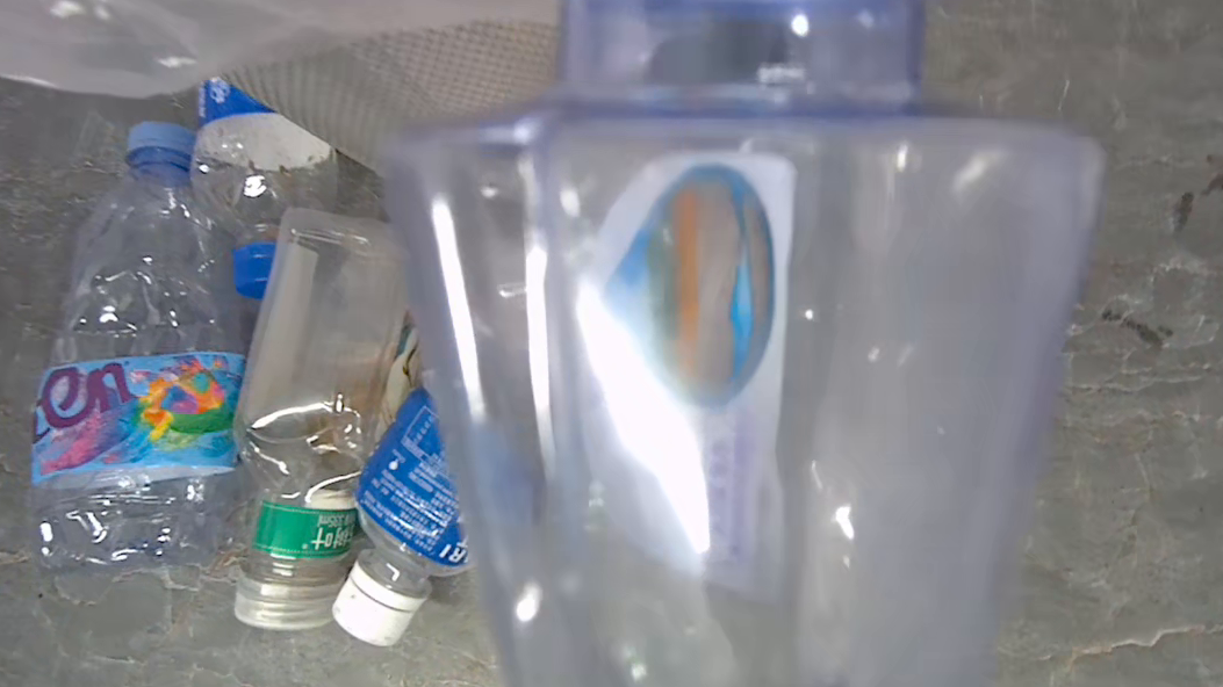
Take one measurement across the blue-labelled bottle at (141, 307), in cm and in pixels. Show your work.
Physical size ~ 19.6 cm
Opposite edges: (129, 563), (150, 123)
Size in the image = sqrt((150 - 129)**2 + (563 - 123)**2) = 441 px
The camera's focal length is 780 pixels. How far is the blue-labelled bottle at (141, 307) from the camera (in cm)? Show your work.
Depth = focal length * physical size / size in the image = 780 * 19.6 / 441 = 34.7 cm
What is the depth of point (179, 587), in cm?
36.8
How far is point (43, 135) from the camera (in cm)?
43.9
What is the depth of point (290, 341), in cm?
33.2
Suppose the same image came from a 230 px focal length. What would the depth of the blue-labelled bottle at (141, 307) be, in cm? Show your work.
Depth = focal length * physical size / size in the image = 230 * 19.6 / 441 = 10.2 cm
